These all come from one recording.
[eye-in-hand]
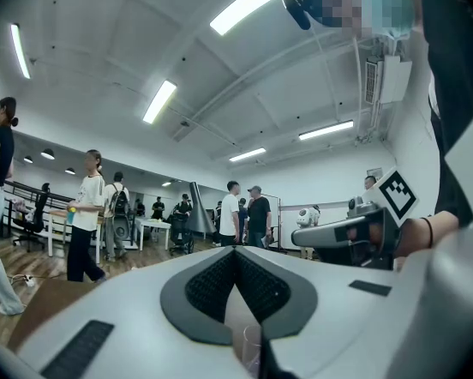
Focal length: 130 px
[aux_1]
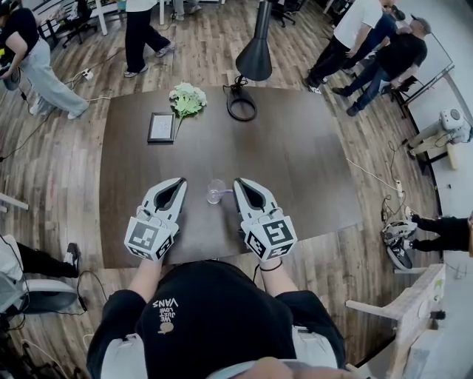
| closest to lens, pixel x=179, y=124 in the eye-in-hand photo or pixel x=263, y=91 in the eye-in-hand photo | Pixel x=263, y=91 in the eye-in-hand photo. |
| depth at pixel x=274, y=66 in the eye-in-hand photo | 1.70 m. |
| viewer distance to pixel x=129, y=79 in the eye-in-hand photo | 1.71 m. |
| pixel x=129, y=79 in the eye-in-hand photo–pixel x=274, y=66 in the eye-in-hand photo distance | 2.95 m. |
